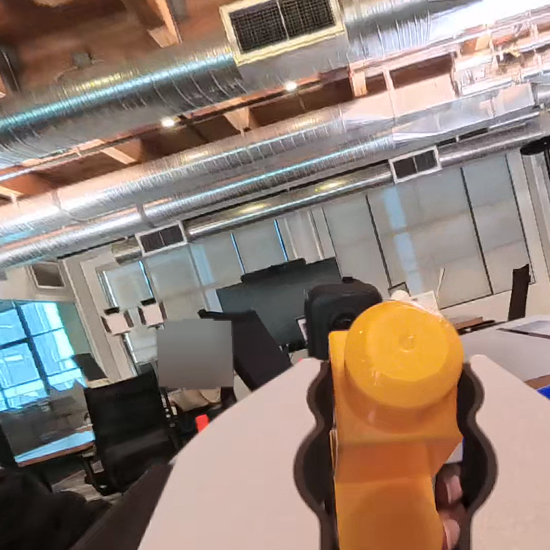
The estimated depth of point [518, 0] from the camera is 3744 mm.
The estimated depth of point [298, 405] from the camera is 107 mm.
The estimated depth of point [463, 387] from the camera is 112 mm.
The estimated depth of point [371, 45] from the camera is 3938 mm.
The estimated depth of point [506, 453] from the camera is 84 mm.
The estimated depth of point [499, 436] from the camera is 89 mm.
